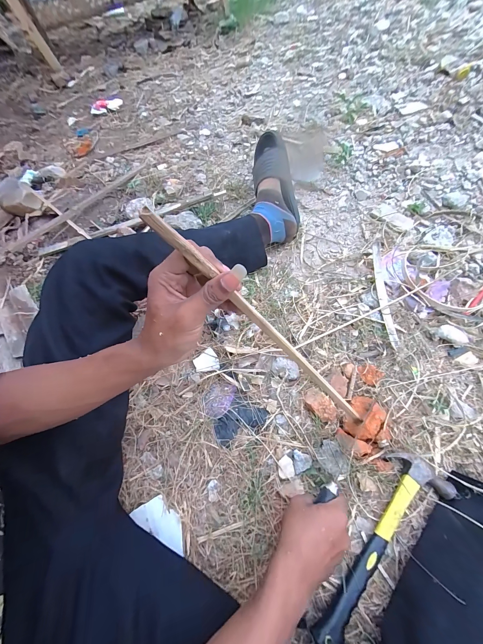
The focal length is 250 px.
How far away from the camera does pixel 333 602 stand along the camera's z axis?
0.319m

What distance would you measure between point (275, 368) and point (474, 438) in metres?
0.340

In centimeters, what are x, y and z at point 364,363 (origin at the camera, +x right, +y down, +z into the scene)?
(24.1, 8.0, 49.1)

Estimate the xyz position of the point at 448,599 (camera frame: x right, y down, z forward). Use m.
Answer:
(0.223, 0.300, 0.271)

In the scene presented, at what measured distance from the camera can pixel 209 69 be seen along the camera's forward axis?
133.9 centimetres

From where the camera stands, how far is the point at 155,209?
738 mm

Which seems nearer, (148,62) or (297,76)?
(297,76)

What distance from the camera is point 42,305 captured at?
380 mm

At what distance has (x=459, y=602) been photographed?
0.869ft

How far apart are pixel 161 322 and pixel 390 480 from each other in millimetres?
416

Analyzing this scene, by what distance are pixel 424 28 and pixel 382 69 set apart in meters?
0.437

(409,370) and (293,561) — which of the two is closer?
(293,561)

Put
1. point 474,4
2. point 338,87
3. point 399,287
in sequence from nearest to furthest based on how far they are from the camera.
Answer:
point 399,287, point 338,87, point 474,4

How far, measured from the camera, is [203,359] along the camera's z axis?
0.526 m

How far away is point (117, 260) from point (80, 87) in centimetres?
170.2

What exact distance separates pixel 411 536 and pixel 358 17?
88.82 inches

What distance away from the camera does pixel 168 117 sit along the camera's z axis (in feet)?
3.615

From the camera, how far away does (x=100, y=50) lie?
163.5cm

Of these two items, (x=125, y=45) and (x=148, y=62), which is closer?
(x=148, y=62)

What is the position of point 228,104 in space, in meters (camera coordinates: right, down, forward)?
(-0.056, -0.951, 1.098)

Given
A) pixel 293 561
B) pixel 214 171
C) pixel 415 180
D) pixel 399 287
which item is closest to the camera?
pixel 293 561

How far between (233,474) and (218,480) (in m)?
0.027

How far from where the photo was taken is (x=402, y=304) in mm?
544
